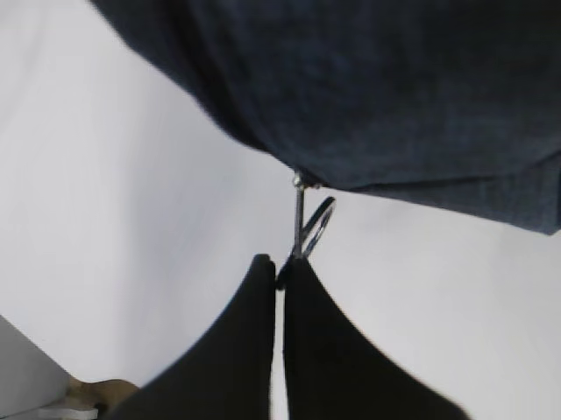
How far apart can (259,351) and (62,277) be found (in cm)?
32.3

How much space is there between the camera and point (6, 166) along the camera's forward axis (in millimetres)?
413

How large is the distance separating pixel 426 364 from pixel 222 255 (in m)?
0.131

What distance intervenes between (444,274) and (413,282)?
1.5 cm

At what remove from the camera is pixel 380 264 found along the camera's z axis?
218mm

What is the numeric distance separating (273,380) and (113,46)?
0.923 feet

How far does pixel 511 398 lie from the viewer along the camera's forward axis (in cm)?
17.9

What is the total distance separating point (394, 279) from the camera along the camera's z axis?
0.700ft

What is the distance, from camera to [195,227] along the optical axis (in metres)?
0.281

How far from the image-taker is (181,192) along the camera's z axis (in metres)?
0.290

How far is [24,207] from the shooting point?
38.7 centimetres

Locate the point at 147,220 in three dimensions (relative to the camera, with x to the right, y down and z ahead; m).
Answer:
(-0.095, 0.018, 0.304)

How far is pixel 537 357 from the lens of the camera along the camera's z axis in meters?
0.175

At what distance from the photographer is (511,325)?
0.182 m

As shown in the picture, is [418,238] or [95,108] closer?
[418,238]

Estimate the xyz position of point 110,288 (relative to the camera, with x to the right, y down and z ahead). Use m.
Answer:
(-0.126, 0.069, 0.315)

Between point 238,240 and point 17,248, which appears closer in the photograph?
point 238,240

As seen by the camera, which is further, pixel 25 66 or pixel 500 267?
pixel 25 66

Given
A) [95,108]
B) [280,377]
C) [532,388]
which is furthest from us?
[95,108]

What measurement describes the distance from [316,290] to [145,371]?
234 millimetres

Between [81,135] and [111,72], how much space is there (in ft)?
0.190

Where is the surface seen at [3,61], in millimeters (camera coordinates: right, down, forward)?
(-286, -136, 445)

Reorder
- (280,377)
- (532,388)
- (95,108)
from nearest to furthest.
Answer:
(532,388), (280,377), (95,108)
